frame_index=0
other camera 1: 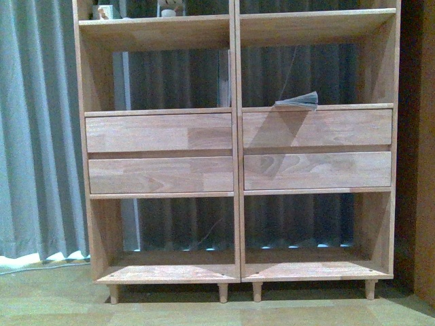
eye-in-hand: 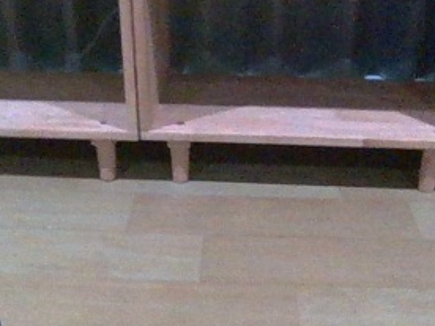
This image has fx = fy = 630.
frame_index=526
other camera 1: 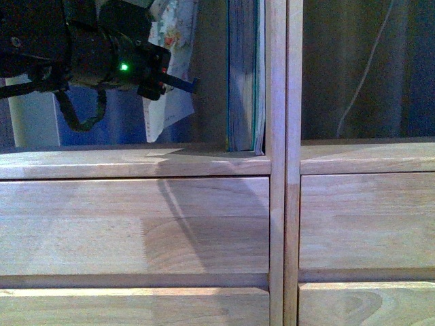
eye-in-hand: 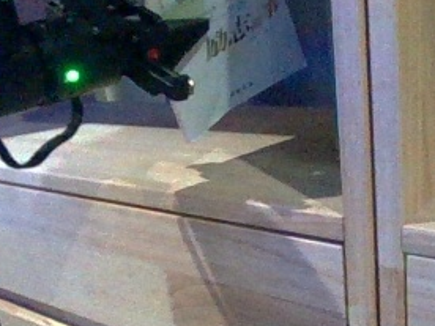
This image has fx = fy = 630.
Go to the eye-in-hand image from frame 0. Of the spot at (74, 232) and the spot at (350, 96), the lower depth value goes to the spot at (74, 232).
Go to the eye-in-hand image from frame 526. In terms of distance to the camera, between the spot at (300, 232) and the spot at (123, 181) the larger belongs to the spot at (123, 181).
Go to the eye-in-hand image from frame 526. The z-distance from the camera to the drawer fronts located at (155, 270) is 53.1 cm.
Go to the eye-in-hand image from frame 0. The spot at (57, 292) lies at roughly 90.1 cm from the camera.
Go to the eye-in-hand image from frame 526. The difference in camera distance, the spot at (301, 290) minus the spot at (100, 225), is -11.6 cm.
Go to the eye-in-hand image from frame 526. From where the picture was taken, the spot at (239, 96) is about 54.1 cm away.
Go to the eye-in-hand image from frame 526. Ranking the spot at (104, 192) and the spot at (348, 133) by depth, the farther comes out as the spot at (104, 192).
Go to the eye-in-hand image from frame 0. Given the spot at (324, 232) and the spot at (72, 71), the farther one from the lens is the spot at (72, 71).
